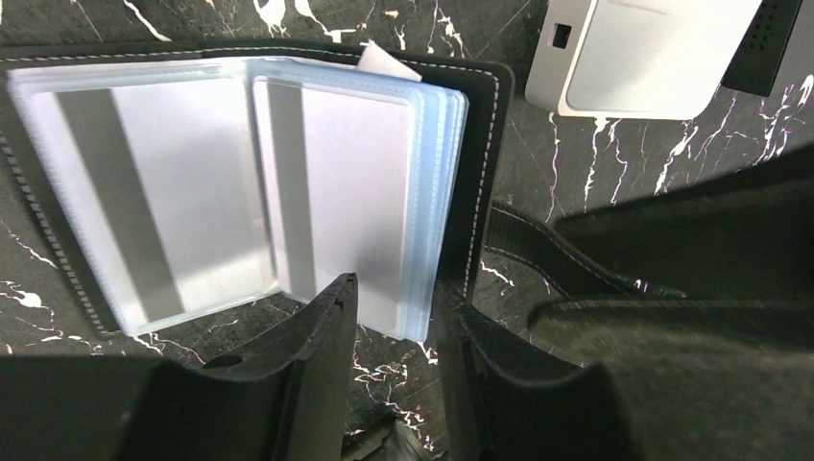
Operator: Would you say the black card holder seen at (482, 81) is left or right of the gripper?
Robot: right
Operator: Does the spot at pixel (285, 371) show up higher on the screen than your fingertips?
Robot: no
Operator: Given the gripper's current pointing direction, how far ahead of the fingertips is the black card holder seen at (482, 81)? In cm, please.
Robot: 1.9 centimeters
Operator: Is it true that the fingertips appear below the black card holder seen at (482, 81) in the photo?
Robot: yes
